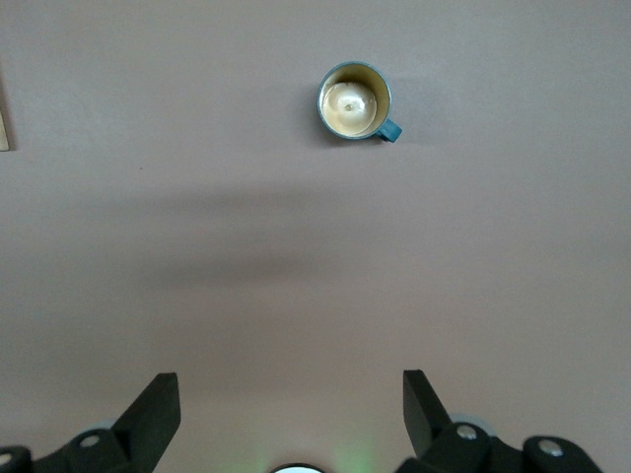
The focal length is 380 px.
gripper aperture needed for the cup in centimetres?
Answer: 9.2
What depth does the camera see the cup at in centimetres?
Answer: 50.2
